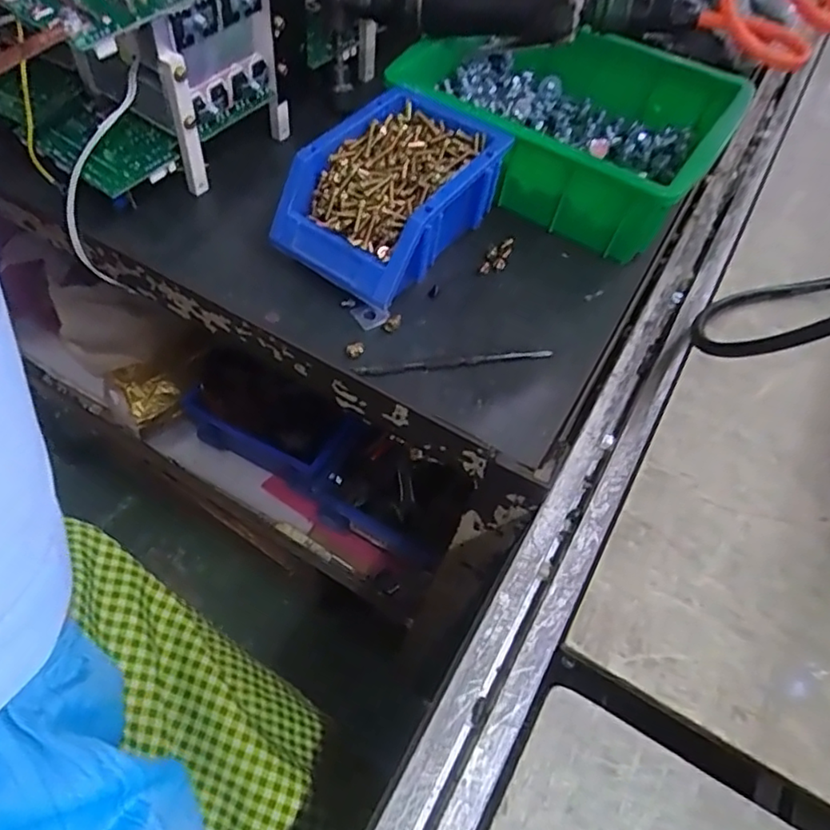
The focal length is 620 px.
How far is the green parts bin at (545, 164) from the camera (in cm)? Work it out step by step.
Edges: (409, 47), (697, 183)
True size ≈ 26.6 cm
Size in pixels = sqrt((697 - 409)^2 + (183 - 47)^2) = 318 px
Distance from the camera = focal length * true size / size in pixels = 620 * 26.6 / 318 = 51.9 cm
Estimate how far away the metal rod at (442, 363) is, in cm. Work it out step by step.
Edges: (356, 373), (552, 354)
True size ≈ 13.1 cm
Size in pixels = sqrt((552 - 356)^2 + (373 - 354)^2) = 197 px
Distance from the camera = focal length * true size / size in pixels = 620 * 13.1 / 197 = 41.2 cm
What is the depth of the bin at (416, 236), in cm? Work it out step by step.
Edges: (442, 103), (330, 283)
True size ≈ 15.4 cm
Size in pixels = sqrt((442 - 330)^2 + (283 - 103)^2) = 212 px
Distance from the camera = focal length * true size / size in pixels = 620 * 15.4 / 212 = 45.0 cm
